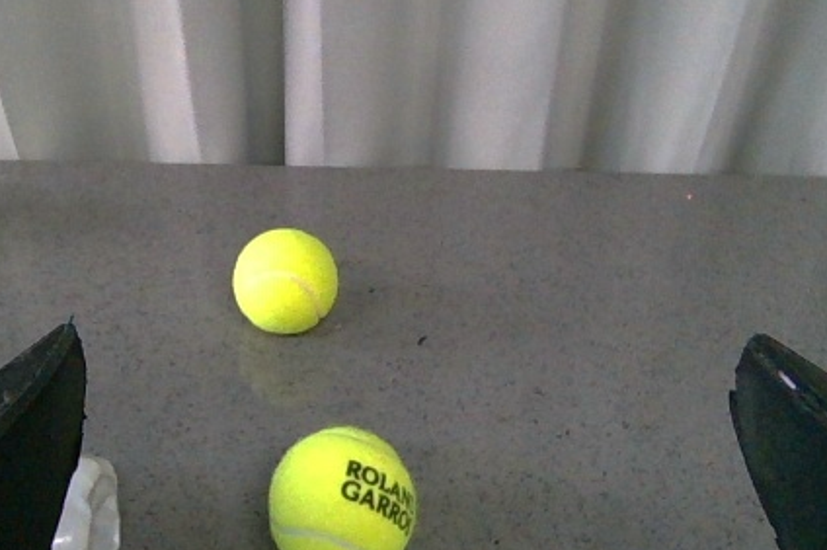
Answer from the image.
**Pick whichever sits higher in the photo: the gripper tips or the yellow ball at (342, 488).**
The gripper tips.

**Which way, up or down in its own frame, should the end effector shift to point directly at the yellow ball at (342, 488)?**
Down.

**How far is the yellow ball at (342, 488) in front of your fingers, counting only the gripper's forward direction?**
~5.7 inches.

